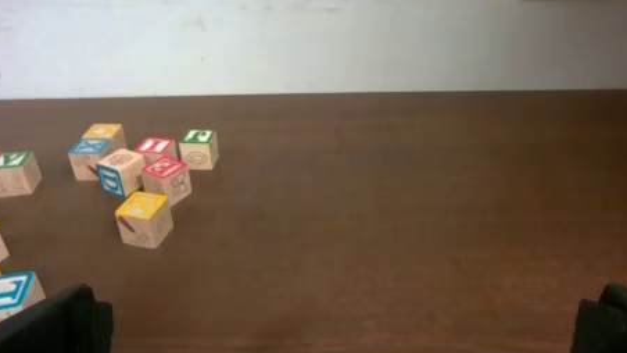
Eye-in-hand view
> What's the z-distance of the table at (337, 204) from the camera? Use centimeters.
41.3 centimeters
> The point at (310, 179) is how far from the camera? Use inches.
17.5 inches
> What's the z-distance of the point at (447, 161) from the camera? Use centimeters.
47.9 centimeters
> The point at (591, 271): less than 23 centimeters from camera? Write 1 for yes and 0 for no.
0
